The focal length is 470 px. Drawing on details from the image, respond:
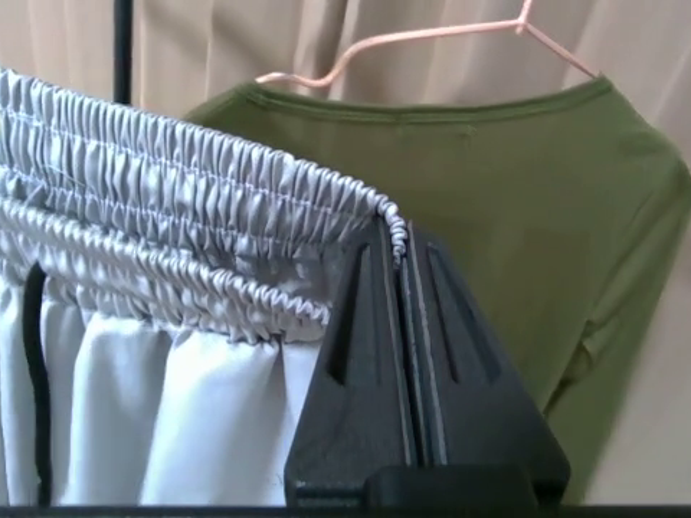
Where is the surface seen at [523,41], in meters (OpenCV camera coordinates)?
(0.180, -0.220, 0.462)

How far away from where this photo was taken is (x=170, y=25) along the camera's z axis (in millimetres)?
634

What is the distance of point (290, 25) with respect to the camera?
0.55 metres

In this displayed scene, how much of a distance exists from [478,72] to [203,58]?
35.8 cm

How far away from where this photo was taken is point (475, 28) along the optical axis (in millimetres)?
465

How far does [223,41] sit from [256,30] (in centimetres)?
5.0

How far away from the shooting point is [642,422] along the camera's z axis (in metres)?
0.58

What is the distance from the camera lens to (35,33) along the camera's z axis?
735 millimetres

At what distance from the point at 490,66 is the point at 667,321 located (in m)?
0.35

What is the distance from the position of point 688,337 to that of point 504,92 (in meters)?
0.35

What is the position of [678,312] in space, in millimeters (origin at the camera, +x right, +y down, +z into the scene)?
(374, 61, 505)

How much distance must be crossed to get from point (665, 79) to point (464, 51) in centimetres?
19.5

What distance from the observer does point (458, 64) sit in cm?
49.5

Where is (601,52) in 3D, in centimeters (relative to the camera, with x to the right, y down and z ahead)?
(24.7, -19.9, 43.7)

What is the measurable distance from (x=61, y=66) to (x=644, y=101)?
818 millimetres

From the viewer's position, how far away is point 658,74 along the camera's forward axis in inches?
16.82

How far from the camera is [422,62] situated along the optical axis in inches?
20.09

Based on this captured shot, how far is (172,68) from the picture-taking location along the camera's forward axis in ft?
2.18
